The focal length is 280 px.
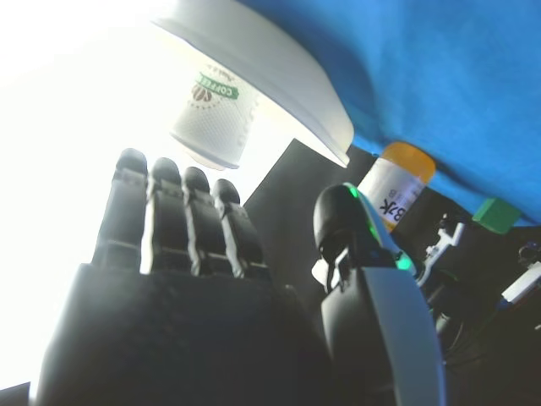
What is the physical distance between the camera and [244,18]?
0.635ft

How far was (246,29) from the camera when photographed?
0.191 meters

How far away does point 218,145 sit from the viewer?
0.761 feet

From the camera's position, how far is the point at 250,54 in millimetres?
188

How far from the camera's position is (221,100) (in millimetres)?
228

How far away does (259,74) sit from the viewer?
7.40 inches

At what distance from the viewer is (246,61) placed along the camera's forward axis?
0.611ft

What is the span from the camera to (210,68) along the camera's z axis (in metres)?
0.225
